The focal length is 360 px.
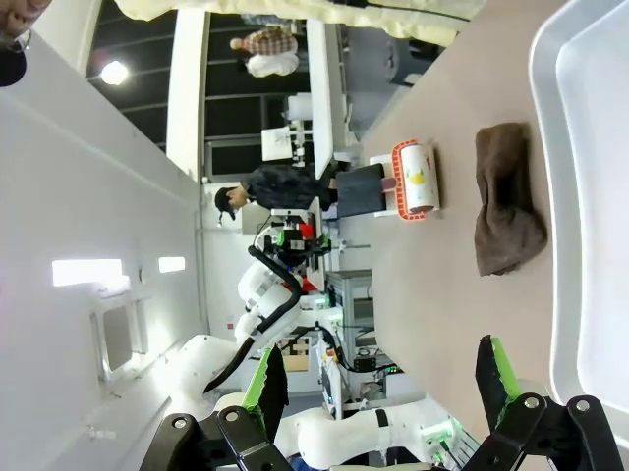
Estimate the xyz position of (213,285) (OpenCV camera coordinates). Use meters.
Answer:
(-1.610, 0.659, 5.892)

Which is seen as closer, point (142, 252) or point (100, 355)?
point (100, 355)

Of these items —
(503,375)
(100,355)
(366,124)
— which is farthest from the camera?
(366,124)

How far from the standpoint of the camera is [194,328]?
513.6cm

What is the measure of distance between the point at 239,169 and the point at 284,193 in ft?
13.498

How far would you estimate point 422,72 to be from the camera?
1886 millimetres

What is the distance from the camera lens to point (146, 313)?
3.499 metres

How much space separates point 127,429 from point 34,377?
1314mm

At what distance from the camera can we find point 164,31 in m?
5.204

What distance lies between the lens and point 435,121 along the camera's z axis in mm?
540

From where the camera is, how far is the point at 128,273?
3.169m

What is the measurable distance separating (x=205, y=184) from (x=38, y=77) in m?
4.457

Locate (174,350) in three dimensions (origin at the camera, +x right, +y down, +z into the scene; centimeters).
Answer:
(-170.0, 132.3, 418.8)

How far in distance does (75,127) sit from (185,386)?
7.904 feet

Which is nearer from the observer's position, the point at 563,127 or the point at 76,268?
the point at 563,127

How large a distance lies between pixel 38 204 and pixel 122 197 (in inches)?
53.05

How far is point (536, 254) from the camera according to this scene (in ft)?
1.066

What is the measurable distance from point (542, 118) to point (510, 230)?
117 millimetres

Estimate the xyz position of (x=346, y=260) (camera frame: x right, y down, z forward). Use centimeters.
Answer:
(31.7, 12.3, 303.6)

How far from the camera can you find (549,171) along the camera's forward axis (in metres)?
0.266

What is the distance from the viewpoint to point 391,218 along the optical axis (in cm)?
80.8

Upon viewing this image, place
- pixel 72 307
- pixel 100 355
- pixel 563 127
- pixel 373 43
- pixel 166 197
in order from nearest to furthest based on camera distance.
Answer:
pixel 563 127
pixel 72 307
pixel 100 355
pixel 373 43
pixel 166 197

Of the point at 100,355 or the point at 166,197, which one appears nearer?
the point at 100,355
